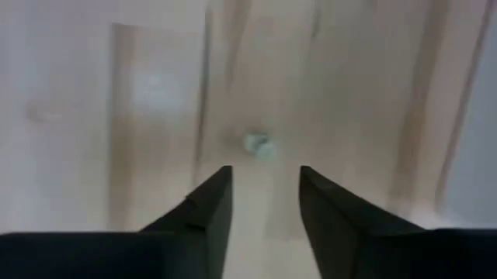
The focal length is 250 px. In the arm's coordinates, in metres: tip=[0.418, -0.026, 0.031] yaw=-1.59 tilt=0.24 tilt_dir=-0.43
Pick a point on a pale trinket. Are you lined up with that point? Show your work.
Pale trinket: pixel (257, 145)
Where the gripper would land: (260, 163)
Gap right in the picture ≈ -0.001 m
Gap up in the picture ≈ 0.010 m
Picture right, in the arm's axes = (cos(yaw), sin(yaw)) = (cos(-1.59), sin(-1.59)) = (-0.019, -1.000)
Picture up, in the arm's axes = (-sin(yaw), cos(yaw)) = (1.000, -0.019)
Move = gap right × picture right + gap up × picture up = -0.001 × (-0.019, -1.000) + 0.010 × (1.000, -0.019) = (0.010, 0.001) m
Goal = tip + move = (0.418, -0.026) + (0.010, 0.001) = (0.428, -0.025) m
Distance to move = √(0.010² + 0.001²) = 0.010 m
Lined up (within 0.02 m)? 0.010 < 0.02, so yes
